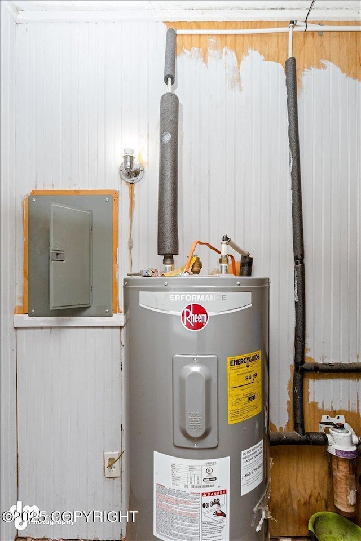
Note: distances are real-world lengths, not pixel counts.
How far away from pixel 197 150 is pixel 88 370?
39.7 inches

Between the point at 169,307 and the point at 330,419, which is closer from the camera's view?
the point at 169,307

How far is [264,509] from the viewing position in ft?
2.61

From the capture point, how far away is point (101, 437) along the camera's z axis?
3.68 feet

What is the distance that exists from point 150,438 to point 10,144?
1199mm

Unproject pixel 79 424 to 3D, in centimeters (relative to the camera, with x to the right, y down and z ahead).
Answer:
(-41, 63, 112)

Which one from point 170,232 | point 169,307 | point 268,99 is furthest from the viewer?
point 268,99

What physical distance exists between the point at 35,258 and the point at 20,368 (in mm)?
454

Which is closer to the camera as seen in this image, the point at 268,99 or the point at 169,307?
the point at 169,307

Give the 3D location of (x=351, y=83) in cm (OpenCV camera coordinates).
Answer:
(71, -78, 115)

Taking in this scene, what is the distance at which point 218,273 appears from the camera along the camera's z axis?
1.14 m

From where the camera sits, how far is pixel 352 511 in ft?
3.35

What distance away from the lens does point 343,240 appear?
115 centimetres

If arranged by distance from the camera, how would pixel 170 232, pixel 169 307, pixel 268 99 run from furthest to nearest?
1. pixel 268 99
2. pixel 170 232
3. pixel 169 307

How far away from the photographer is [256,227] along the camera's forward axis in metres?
1.14

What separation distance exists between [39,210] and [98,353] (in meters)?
0.64

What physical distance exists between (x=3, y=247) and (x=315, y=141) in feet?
4.36

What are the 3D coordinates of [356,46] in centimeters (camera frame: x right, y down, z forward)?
(74, -94, 116)

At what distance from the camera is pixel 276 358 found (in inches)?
44.9

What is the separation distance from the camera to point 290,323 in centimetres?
114

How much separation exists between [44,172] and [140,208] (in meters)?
0.43

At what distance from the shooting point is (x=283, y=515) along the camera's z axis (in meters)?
1.13

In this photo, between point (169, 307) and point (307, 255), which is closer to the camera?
point (169, 307)
